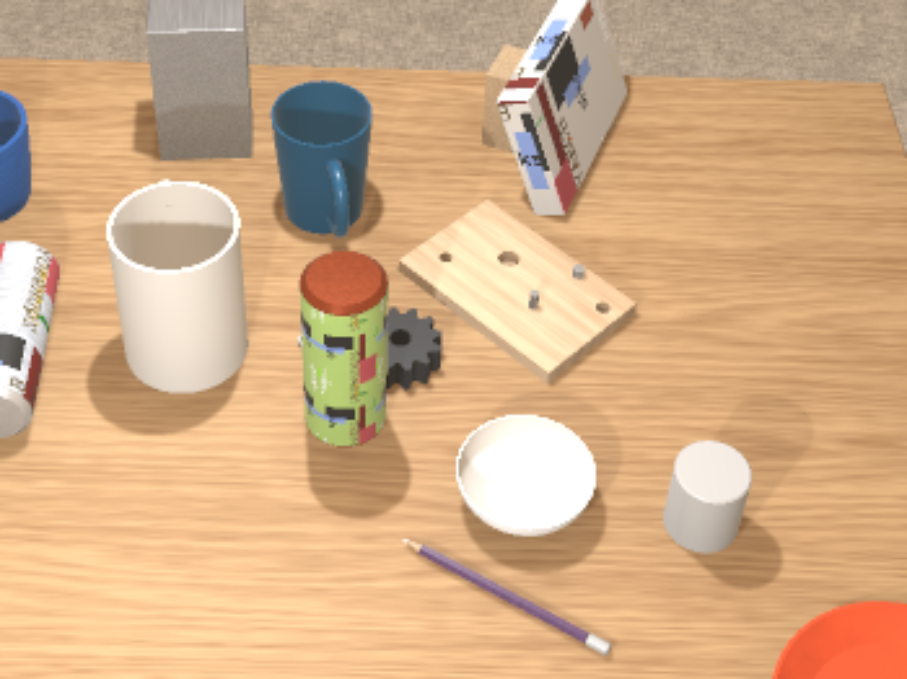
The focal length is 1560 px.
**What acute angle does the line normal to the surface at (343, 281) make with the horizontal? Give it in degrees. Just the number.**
90

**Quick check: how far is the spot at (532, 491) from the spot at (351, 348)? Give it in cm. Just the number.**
15.4

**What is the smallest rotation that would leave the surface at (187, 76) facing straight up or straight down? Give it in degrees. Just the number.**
90

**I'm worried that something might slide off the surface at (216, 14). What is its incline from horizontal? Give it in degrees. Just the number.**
0

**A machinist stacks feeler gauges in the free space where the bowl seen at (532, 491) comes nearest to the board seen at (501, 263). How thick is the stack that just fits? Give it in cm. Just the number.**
5.3

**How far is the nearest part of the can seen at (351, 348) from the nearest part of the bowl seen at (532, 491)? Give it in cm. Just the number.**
5.9

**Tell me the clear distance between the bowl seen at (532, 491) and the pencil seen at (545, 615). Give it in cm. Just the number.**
2.8

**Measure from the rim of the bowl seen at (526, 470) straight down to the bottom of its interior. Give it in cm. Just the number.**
2.5

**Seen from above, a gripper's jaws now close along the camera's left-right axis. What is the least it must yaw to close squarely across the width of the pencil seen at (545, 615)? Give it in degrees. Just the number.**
62

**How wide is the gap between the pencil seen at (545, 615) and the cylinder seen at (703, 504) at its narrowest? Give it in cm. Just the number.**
8.6

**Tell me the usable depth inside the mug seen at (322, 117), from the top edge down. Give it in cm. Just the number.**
8.9

